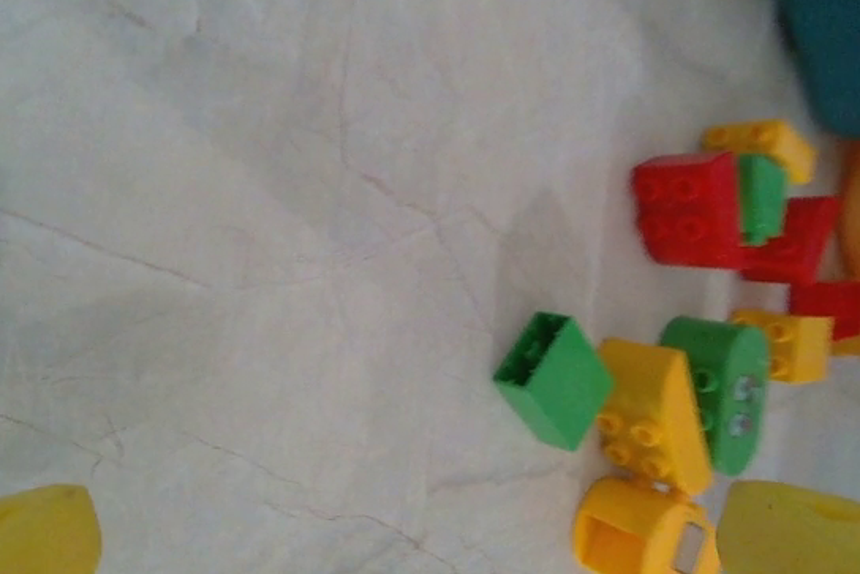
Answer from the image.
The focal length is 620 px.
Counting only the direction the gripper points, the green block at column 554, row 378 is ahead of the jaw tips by 4 inches.
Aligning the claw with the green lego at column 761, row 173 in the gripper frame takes 6 inches right and 0 inches up.
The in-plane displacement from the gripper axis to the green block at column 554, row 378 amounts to 2 inches right and 2 inches down.
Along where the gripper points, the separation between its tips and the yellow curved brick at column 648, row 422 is 4 inches.
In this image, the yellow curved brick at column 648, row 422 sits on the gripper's right.
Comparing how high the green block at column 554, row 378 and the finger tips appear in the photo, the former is higher.
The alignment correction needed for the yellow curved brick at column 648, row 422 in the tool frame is 3 inches right and 3 inches down.
